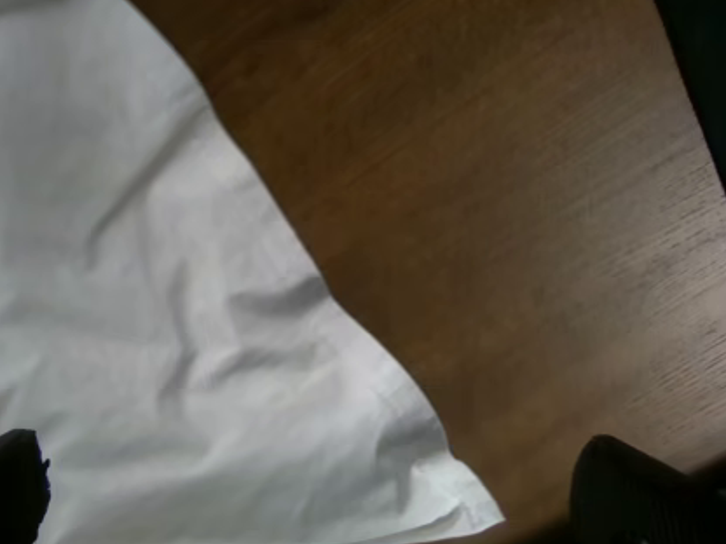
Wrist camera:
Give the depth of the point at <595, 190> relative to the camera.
285 millimetres.
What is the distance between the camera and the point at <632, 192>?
285 millimetres.
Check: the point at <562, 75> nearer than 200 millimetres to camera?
No.
